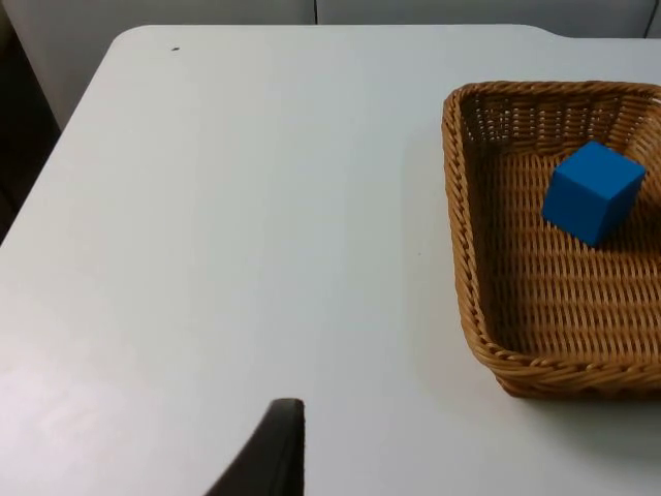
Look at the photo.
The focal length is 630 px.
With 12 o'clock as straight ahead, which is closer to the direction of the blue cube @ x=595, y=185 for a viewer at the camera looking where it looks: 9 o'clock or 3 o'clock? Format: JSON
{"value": "3 o'clock"}
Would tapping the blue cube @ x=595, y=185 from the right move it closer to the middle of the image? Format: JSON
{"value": "yes"}
